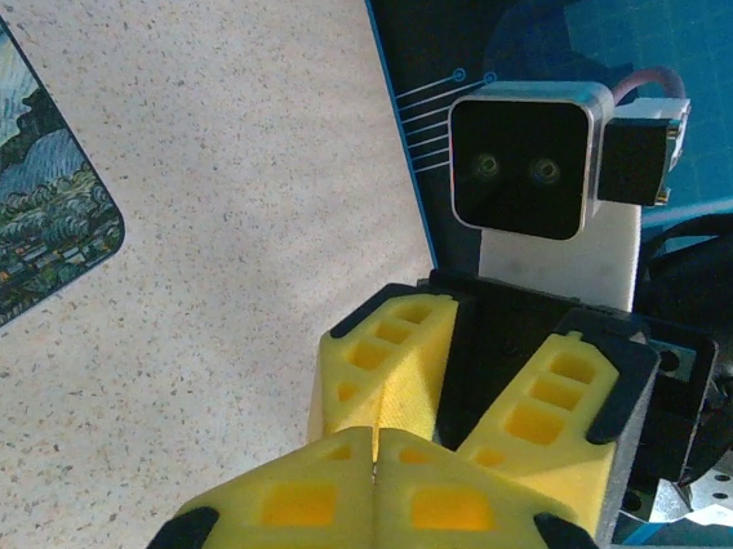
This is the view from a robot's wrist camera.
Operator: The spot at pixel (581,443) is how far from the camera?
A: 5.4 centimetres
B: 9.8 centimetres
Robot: B
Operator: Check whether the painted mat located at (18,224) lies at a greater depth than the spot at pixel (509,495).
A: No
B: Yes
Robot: B
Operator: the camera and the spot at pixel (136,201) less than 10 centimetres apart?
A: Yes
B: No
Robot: B
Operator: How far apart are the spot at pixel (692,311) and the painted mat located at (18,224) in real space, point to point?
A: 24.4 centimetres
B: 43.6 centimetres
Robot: A
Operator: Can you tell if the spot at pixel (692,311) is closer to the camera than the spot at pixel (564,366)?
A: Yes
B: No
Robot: B
